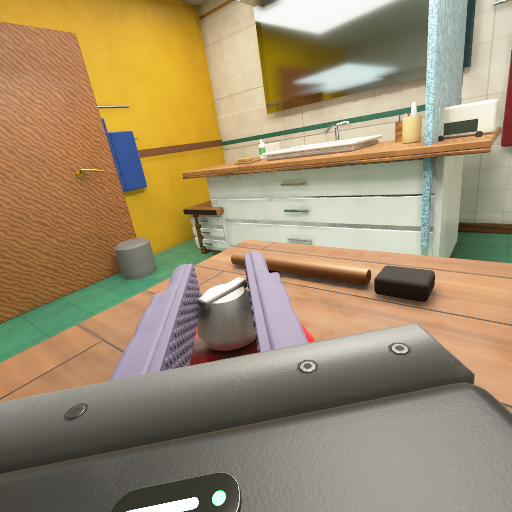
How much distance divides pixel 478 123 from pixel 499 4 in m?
1.141

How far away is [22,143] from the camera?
7.769ft

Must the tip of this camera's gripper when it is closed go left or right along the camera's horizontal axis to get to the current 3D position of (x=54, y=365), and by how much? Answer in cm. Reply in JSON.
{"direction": "left", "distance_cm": 18.7}

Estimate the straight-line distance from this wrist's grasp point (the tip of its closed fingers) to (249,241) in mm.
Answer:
435

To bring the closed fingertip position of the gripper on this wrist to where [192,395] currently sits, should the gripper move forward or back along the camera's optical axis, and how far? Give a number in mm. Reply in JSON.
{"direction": "back", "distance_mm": 120}

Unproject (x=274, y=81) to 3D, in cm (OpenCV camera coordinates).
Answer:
(19.7, -186.1, 325.4)

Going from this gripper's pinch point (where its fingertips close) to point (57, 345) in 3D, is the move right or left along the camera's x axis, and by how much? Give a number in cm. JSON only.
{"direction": "left", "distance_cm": 20.8}

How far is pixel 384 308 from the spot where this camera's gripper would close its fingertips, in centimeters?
21.1

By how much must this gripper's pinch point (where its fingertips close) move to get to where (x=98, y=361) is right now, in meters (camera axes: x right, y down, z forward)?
(-0.139, 0.094, 0.125)

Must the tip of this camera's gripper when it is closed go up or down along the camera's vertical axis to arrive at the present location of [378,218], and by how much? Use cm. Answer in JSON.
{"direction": "up", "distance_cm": 25.9}

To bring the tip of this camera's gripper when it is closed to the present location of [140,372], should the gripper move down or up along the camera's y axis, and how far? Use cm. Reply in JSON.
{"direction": "down", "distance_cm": 2.2}

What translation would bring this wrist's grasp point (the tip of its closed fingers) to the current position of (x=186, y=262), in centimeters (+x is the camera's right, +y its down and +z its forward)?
(-68.0, 5.3, 289.0)

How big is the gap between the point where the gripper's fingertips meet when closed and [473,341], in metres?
0.222

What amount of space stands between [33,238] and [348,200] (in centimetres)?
249.0

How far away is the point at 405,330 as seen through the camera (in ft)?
0.240

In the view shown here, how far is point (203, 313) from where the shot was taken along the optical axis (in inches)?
6.53

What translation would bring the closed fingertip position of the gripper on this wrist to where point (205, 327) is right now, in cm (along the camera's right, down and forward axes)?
(-0.7, 2.6, -1.9)

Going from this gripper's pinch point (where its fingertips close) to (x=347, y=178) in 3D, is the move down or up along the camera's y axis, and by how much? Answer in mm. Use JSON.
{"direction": "up", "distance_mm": 530}

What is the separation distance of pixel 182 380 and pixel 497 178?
315.5 cm

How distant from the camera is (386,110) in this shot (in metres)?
2.791
